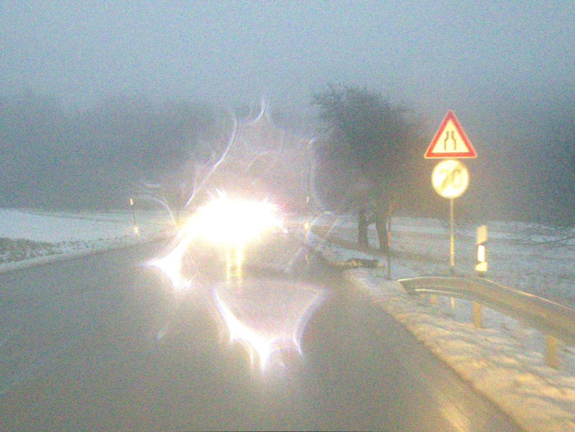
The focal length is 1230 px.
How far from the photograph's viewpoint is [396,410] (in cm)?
897

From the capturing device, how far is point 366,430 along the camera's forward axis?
27.1ft

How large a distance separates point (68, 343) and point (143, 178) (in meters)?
52.7

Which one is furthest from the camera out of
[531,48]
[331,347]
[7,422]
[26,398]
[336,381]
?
[531,48]

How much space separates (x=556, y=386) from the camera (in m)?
9.58

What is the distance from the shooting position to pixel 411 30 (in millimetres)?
18648

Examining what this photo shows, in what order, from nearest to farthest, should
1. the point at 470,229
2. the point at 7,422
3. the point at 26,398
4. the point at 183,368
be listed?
the point at 7,422 < the point at 26,398 < the point at 183,368 < the point at 470,229

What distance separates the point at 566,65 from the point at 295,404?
34.5 feet

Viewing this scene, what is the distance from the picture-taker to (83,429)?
8234mm

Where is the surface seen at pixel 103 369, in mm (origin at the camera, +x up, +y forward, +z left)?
(-1372, 11072, 1658)

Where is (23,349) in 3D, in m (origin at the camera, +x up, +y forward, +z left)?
(-1.37, 12.77, 2.74)

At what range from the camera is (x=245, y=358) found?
38.8ft

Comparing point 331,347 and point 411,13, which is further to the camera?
point 411,13

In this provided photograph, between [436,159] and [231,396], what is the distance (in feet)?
32.3

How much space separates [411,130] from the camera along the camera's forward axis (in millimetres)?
18825

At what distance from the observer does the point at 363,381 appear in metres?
10.5

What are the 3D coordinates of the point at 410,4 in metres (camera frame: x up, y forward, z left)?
(3.15, 18.48, -1.85)

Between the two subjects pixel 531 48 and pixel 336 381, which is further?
pixel 531 48

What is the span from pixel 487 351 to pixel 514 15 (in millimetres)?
8000

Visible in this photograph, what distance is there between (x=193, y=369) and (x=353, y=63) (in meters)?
8.80

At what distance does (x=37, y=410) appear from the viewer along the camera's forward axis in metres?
8.96

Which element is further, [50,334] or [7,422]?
[50,334]

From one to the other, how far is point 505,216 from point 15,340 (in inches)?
235
